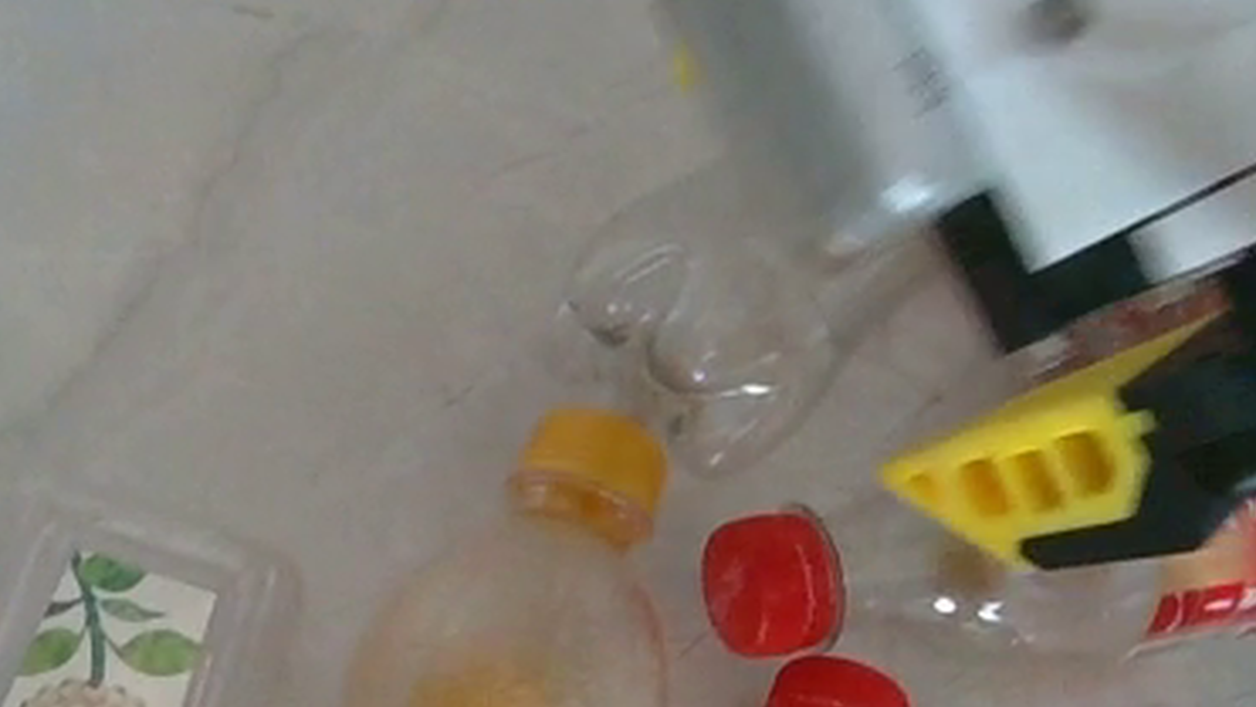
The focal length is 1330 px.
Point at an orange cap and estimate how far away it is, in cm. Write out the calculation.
Position in the image: (597, 444)
Edge pixels: (537, 431), (665, 475)
Size in the image = sqrt((665 - 537)^2 + (475 - 431)^2) = 135 px
Real size ≈ 2.8 cm
Distance from the camera = focal length * real size / size in the image = 1330 * 2.8 / 135 = 27.6 cm
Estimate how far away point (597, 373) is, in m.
0.315
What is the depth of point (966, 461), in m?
0.224
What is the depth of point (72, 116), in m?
0.319
